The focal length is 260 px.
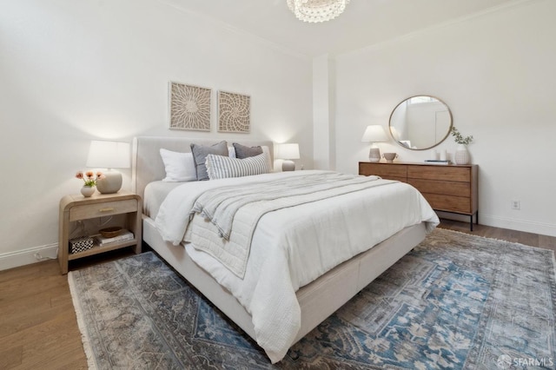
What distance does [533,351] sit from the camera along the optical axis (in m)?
1.27

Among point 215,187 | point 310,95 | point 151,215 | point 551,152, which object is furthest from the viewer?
point 310,95

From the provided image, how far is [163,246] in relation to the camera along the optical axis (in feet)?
6.86

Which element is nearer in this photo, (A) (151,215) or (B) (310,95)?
(A) (151,215)

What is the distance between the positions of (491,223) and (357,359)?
3.20m

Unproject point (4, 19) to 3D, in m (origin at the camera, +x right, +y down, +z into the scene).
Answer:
(-2.18, -1.32, 2.05)

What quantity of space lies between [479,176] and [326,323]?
10.4 feet

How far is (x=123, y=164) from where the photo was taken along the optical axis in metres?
2.36

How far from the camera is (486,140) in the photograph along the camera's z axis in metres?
3.29

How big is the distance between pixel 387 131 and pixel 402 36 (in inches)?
55.6

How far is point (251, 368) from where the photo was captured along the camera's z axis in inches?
46.3

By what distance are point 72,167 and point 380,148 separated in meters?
4.15

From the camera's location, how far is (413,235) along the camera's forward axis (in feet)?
7.48

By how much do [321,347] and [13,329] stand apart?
1693mm

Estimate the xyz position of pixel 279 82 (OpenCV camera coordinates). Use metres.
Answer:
(0.02, -1.71, 4.30)

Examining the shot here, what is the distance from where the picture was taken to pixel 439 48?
3.60m

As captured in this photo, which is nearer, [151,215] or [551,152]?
[151,215]

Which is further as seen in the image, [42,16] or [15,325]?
[42,16]

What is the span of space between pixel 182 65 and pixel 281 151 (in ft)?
5.90

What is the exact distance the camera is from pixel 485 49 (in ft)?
10.6

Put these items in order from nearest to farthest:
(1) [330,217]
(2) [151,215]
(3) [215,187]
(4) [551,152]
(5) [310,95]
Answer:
(1) [330,217], (3) [215,187], (2) [151,215], (4) [551,152], (5) [310,95]

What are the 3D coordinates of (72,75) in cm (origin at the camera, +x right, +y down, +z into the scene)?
(-189, -100, 237)

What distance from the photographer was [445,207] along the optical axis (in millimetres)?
3301
